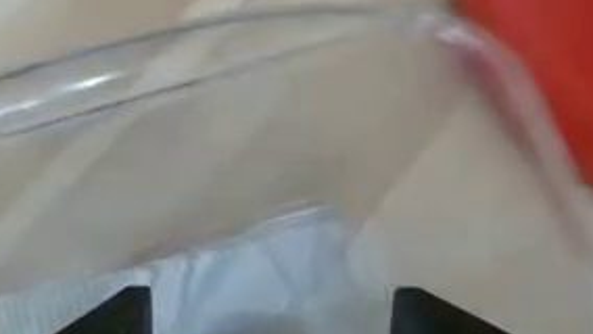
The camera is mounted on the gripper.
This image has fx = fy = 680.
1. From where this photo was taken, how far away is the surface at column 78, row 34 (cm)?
around 23.6 cm
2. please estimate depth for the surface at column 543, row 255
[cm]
around 23.0 cm
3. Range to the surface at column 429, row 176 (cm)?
around 23.3 cm
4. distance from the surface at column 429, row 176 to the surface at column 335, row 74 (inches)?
around 1.9 in
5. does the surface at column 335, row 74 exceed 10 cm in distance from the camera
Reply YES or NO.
YES
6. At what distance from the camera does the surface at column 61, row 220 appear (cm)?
around 21.8 cm
